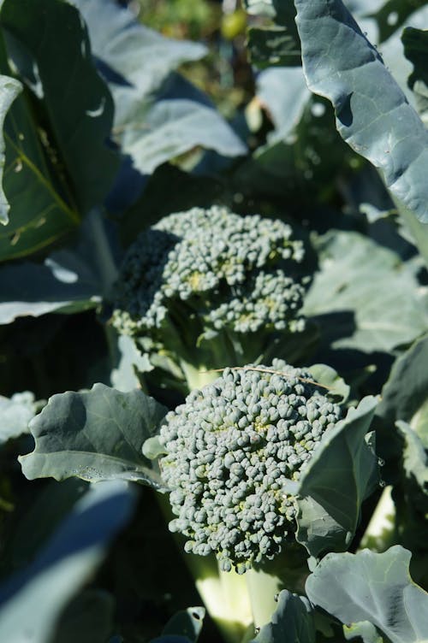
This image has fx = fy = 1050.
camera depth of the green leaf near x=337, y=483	54.3 cm
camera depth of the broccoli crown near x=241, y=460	56.8 cm
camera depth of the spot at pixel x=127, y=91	83.9 cm
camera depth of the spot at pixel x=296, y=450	57.0 cm
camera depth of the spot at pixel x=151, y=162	80.9 cm
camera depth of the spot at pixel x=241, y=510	56.9 cm
